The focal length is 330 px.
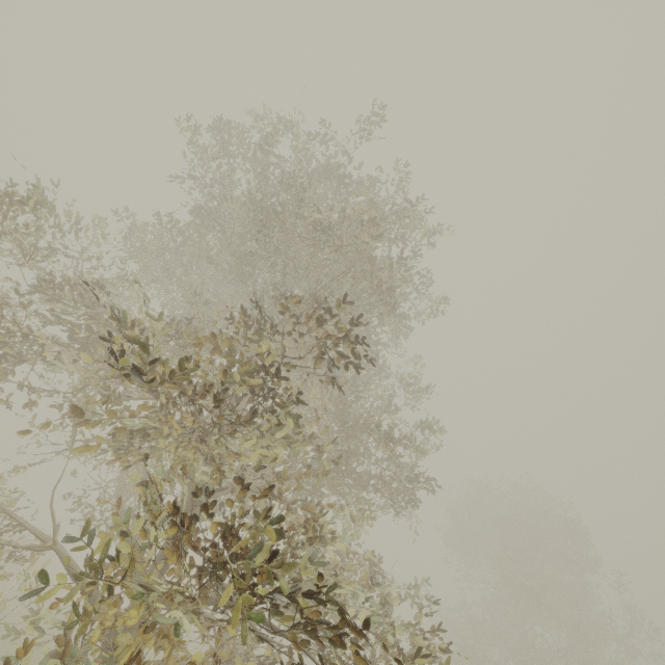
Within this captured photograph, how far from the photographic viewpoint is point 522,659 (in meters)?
23.5

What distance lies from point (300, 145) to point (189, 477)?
6372 mm

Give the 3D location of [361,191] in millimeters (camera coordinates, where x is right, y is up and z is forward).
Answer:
(751, 3698, 8734)

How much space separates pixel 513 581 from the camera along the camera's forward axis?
22.5 m

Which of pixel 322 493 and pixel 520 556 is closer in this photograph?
pixel 322 493

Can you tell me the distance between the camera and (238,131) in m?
9.34

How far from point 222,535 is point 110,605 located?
3.12 feet

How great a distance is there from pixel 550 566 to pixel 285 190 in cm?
2924

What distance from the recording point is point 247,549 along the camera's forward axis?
3.16 meters

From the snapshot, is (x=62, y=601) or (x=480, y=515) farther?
(x=480, y=515)

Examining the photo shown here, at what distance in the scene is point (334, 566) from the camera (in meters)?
6.85

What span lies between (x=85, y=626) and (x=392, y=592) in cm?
508

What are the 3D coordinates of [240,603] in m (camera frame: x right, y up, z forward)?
(-0.61, -1.79, 2.20)

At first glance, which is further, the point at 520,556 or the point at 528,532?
the point at 528,532

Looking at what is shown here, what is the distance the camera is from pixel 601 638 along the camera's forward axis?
70.6 feet

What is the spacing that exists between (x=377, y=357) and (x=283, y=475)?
19.4ft

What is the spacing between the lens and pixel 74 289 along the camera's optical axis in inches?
244

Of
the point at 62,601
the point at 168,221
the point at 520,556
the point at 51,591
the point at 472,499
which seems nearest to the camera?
the point at 51,591

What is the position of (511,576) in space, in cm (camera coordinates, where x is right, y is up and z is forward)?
(1192, -1620, 2211)

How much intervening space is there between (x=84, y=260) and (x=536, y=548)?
32.6 meters

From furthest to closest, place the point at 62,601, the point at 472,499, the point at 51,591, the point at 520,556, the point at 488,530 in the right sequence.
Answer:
1. the point at 472,499
2. the point at 488,530
3. the point at 520,556
4. the point at 62,601
5. the point at 51,591

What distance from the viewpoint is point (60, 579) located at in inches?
91.2

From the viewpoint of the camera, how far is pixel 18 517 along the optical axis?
5676 mm
